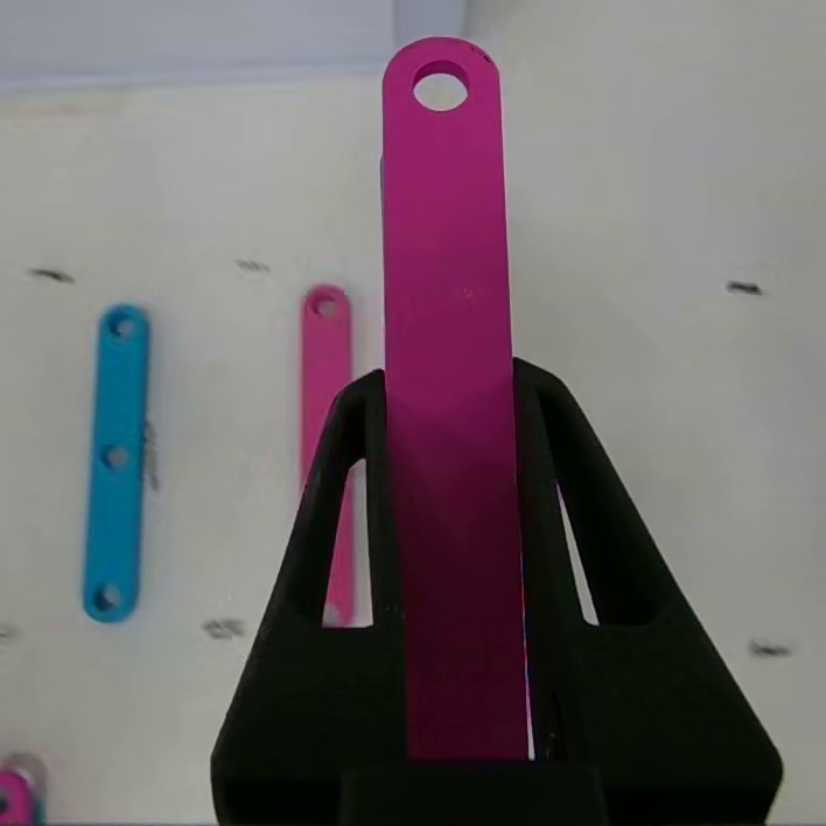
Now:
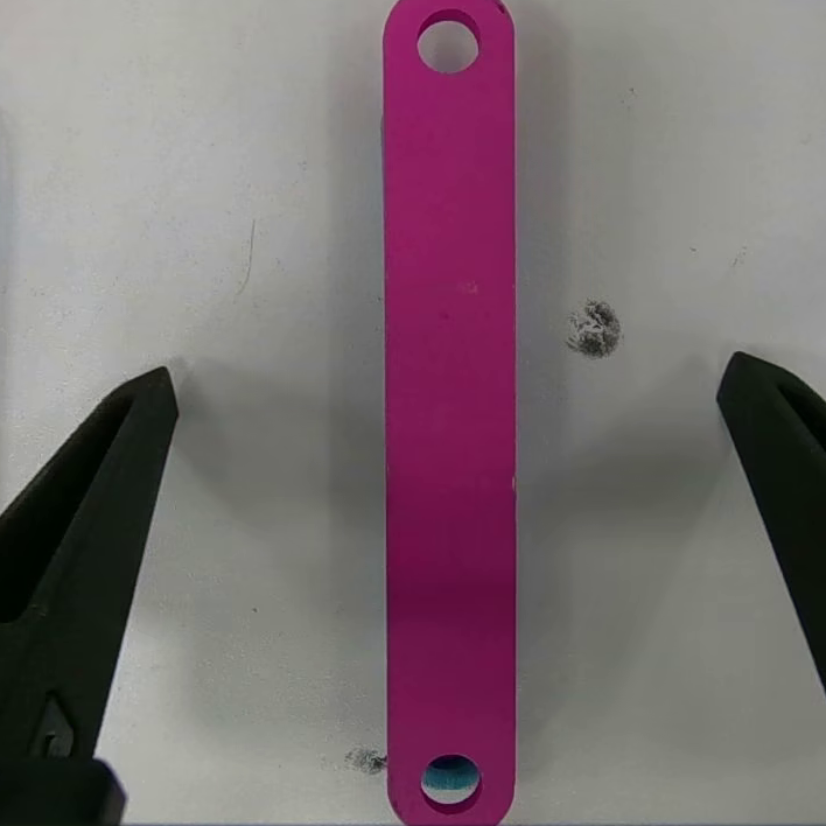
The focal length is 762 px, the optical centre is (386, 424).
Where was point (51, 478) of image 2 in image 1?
on the gripper
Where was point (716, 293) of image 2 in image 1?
out of view
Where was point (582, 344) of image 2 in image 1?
out of view
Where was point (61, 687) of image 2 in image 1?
on the gripper
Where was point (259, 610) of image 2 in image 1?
out of view
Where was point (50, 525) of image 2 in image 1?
on the gripper
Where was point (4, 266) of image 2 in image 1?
out of view
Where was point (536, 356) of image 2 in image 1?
out of view
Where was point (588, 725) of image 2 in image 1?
out of view
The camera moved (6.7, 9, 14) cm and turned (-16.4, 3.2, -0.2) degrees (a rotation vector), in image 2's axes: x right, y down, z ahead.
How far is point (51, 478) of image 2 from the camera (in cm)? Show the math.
Same point in image 1: it moves with the camera, so can't triangulate
Depth by eye: about 9.9 cm
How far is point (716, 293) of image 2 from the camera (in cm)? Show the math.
Same point in image 1: out of view, so can't triangulate
Depth by eye: about 12.4 cm
